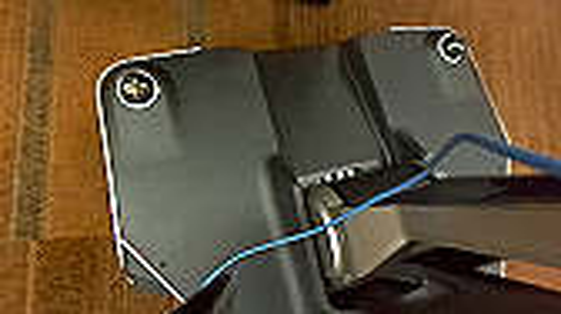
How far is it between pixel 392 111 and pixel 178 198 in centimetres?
36.1

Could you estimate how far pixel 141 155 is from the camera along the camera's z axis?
1.311ft

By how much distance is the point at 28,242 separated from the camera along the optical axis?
0.610 m

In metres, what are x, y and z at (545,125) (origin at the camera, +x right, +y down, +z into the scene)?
(0.861, -0.103, 0.976)

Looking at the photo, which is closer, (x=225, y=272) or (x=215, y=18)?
(x=225, y=272)

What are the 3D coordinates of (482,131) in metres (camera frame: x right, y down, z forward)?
(0.361, -0.045, 0.539)

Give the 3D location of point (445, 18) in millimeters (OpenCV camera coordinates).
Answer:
(511, -428, 930)

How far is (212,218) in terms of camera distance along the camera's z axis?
39.5 centimetres

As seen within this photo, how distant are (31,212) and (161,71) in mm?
460

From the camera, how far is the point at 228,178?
1.354 ft

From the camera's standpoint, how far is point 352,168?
1.579 feet

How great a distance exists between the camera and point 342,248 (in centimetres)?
33.0

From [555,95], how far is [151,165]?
1.236m

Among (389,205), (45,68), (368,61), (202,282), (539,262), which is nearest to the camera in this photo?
(539,262)

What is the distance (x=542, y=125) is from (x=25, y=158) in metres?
1.423

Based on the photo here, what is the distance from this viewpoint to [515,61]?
96.6cm

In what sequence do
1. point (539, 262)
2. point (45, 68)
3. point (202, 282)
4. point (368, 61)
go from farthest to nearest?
point (45, 68) > point (368, 61) > point (202, 282) > point (539, 262)

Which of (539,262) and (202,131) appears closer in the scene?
(539,262)

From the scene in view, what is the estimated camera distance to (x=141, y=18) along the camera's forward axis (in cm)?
68.3

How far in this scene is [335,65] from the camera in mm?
549

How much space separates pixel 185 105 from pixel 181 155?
0.240ft

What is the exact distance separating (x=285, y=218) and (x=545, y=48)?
114.4cm

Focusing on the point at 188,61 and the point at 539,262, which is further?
the point at 188,61
